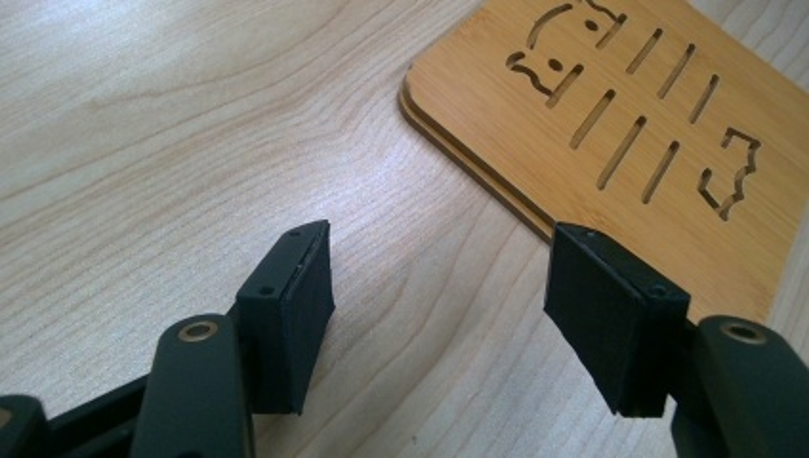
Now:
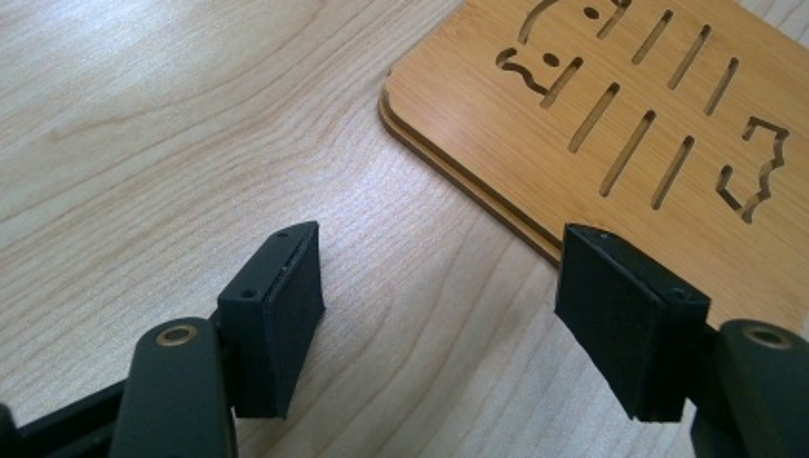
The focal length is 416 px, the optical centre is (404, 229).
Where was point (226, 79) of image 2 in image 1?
[257, 62]
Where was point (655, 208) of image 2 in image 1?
[645, 203]
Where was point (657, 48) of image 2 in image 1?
[648, 61]
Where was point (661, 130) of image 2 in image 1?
[650, 134]
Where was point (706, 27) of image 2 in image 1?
[692, 46]
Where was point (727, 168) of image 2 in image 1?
[708, 172]
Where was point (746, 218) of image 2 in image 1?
[723, 216]
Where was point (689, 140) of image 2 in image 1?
[675, 144]
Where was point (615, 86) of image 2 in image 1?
[611, 93]
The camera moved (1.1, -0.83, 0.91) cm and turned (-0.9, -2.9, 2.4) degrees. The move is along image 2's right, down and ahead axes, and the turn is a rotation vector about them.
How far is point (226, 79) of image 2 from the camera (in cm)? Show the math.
Same point in image 1: (257, 62)
Lens distortion: small
Corrected for the turn = (257, 62) rotated by (0.9, 2.9, -2.4) degrees = (273, 63)
Parallax in x = 273 − 226 = 47 px
Pixels from centre = 273 − 404 = -131 px
Depth = (focal length × move right − pixels from centre × move ahead) ÷ parallax = (416 × 1.1 − (-131) × 0.91) ÷ 47 = (457.6 − (-119.21)) ÷ 47 = 576.81 ÷ 47 = 12.3 cm
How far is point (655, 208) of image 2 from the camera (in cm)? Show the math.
Same point in image 1: (645, 203)
Lens distortion: small
Corrected for the turn = (645, 203) rotated by (0.9, 2.9, -2.4) degrees = (673, 185)
Parallax in y = 185 − 208 = -23 px
Pixels from centre = 185 − 229 = -44 px
Depth = (focal length × move down − pixels from centre × move ahead) ÷ parallax = (416 × (-0.83) − (-44) × 0.91) ÷ (-23) = (-345.28 − (-40.04)) ÷ (-23) = -305.24 ÷ (-23) = 13.3 cm
